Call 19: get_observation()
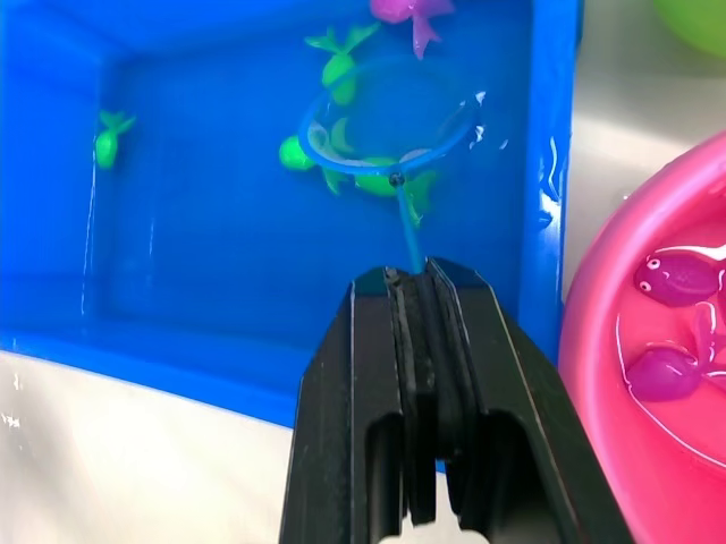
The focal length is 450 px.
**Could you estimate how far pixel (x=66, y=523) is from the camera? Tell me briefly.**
Pixel (x=66, y=523) is at a depth of 31 centimetres.

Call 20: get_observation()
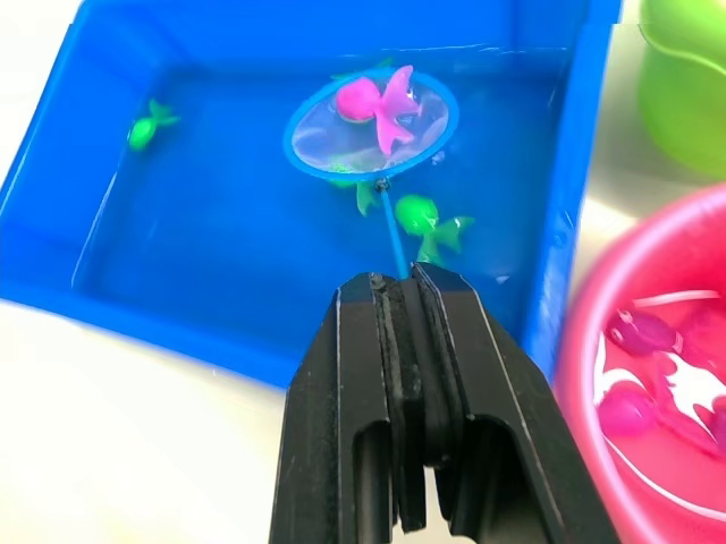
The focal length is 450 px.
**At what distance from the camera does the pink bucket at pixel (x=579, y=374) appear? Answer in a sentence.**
From the viewpoint of this photo, the pink bucket at pixel (x=579, y=374) is 12 centimetres away.

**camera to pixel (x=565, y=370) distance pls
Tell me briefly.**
Measured from the camera, pixel (x=565, y=370) is 12 centimetres away.

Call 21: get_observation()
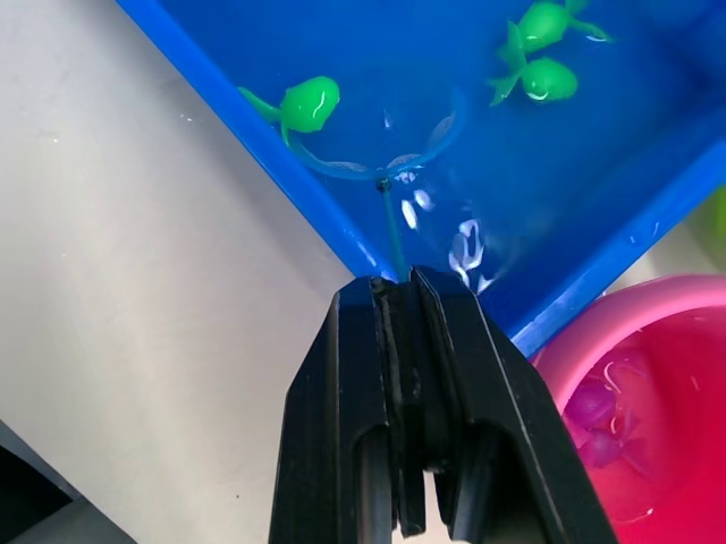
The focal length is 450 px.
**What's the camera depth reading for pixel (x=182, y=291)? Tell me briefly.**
Measured from the camera, pixel (x=182, y=291) is 21 centimetres away.

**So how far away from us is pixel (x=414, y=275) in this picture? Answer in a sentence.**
From the look of it, pixel (x=414, y=275) is 9 centimetres from the camera.

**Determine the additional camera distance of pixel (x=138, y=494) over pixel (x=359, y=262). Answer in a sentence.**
The camera's distance to pixel (x=138, y=494) is greater than its distance to pixel (x=359, y=262) by 7 centimetres.

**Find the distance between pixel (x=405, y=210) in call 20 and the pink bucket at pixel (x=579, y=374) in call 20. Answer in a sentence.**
The Euclidean distance from pixel (x=405, y=210) in call 20 to the pink bucket at pixel (x=579, y=374) in call 20 measures 10 centimetres.

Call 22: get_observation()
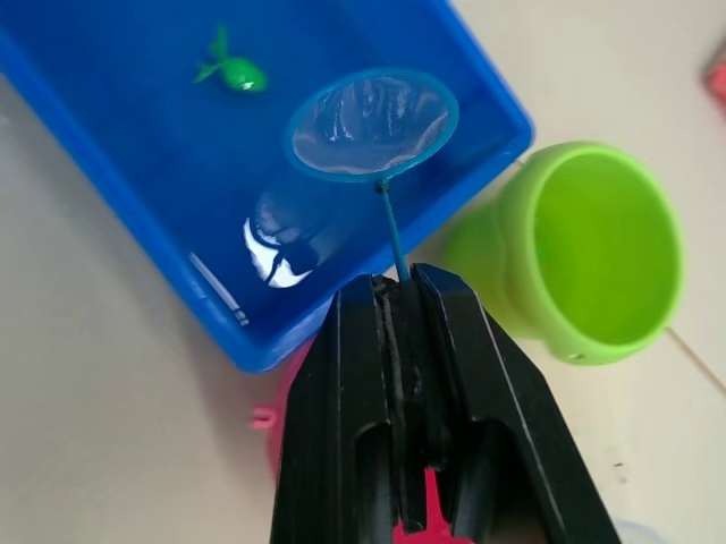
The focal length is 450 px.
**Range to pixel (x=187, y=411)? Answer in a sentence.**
Seen from the camera, pixel (x=187, y=411) lies at a depth of 22 centimetres.

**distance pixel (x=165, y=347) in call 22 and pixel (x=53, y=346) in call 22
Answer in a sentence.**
The actual distance between pixel (x=165, y=347) in call 22 and pixel (x=53, y=346) in call 22 is close to 5 centimetres.

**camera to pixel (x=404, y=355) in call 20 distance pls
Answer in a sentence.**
The camera is separated from pixel (x=404, y=355) in call 20 by 7 centimetres.

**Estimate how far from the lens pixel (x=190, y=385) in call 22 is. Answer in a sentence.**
Measured from the camera, pixel (x=190, y=385) in call 22 is 22 centimetres away.

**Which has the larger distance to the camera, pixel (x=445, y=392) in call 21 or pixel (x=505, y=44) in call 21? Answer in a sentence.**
Out of pixel (x=445, y=392) in call 21 and pixel (x=505, y=44) in call 21, the one further from the camera is pixel (x=505, y=44) in call 21.

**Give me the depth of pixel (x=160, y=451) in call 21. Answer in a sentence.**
In camera coordinates, pixel (x=160, y=451) in call 21 has a depth of 20 centimetres.

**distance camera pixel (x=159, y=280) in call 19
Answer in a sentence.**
The camera sees pixel (x=159, y=280) in call 19 at a depth of 24 centimetres.

